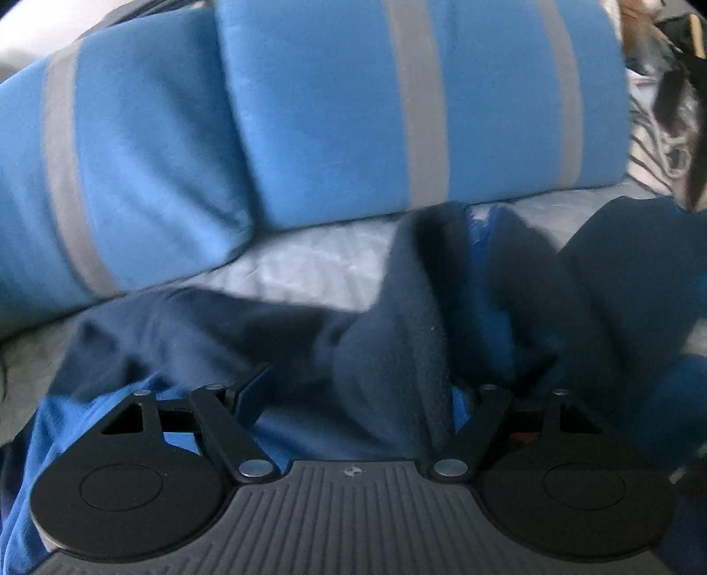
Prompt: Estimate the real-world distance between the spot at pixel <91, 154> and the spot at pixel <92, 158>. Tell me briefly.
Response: Around 0.005 meters, point to point.

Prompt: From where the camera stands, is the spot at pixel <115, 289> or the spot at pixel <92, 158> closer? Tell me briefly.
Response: The spot at pixel <92, 158> is closer.

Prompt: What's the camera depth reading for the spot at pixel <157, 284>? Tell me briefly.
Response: I'd say 0.320 meters.

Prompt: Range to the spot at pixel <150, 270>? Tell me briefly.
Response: I'd say 0.308 meters.

